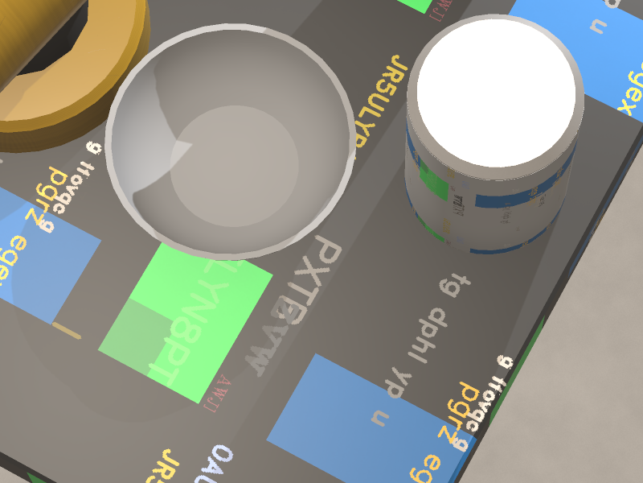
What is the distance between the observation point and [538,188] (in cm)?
109.7

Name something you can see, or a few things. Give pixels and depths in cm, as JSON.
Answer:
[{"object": "bowl", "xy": [230, 142], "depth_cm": 118.7}]

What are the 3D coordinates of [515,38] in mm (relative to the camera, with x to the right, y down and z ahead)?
(81, -85, 1086)

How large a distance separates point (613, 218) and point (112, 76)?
0.801 meters

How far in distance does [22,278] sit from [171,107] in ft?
0.338

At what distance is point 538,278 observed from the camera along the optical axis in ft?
3.833

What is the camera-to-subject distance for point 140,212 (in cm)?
114.9

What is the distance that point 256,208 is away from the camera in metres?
1.177

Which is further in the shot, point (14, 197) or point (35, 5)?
point (14, 197)

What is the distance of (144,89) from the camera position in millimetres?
1172

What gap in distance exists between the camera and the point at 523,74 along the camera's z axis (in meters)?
1.081

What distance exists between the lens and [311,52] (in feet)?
3.818

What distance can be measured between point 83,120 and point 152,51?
0.147ft

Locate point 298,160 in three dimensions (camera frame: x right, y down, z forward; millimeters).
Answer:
(-10, -37, 1184)

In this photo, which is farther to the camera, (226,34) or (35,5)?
(226,34)

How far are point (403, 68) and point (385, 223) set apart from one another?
0.248 feet

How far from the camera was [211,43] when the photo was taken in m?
1.175
